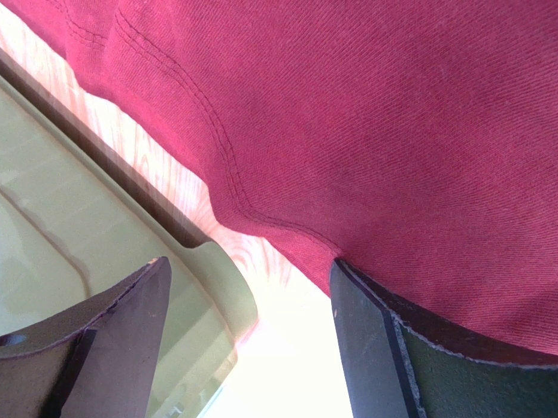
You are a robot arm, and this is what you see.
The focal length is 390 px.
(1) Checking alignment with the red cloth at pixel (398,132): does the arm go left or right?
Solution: right
